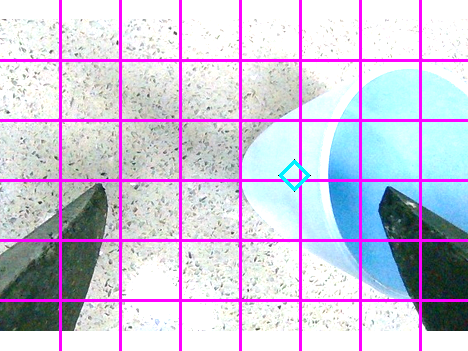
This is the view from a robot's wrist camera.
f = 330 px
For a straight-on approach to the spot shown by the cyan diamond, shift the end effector 0.8 inches right and 0.1 inches up.
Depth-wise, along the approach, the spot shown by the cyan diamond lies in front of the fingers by 0.5 inches.
